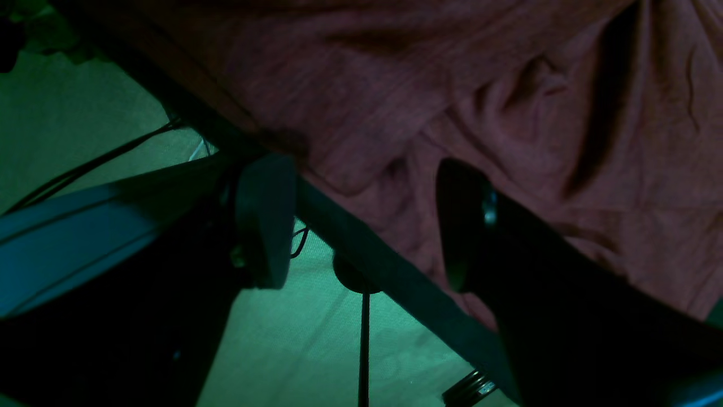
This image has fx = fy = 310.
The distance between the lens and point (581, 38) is 14.1 centimeters.
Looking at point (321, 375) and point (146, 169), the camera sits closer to point (146, 169).
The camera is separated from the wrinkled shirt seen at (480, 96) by 15.2 centimeters.
